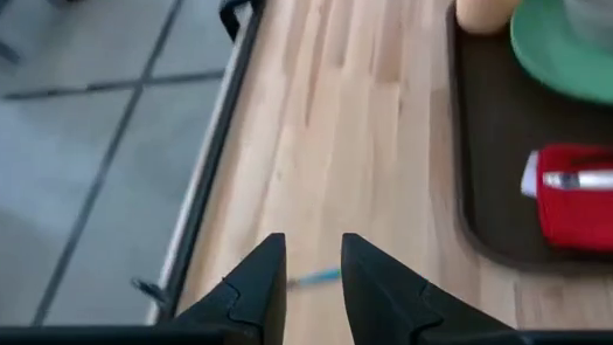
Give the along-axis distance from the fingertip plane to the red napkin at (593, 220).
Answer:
26.0 centimeters from the fingertips.
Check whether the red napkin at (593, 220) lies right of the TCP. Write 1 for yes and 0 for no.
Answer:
1
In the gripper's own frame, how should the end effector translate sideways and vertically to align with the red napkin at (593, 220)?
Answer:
It's 31.3 centimeters right and 11.0 centimeters down in the gripper's frame.
